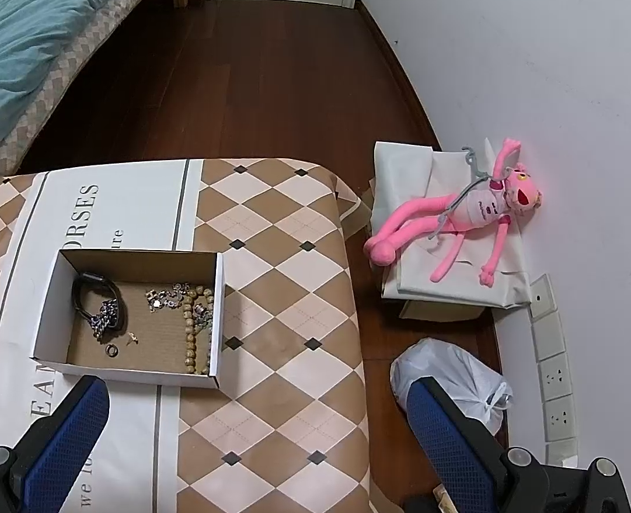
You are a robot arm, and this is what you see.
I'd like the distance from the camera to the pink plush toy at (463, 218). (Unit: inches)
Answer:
Roughly 30.5 in
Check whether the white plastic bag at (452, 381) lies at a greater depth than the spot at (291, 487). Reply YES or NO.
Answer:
YES
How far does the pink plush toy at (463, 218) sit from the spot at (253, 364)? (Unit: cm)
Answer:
Roughly 62.1 cm
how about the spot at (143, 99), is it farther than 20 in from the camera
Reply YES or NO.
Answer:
YES
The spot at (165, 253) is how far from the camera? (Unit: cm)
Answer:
Roughly 32.1 cm
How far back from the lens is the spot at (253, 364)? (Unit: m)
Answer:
Roughly 0.349 m
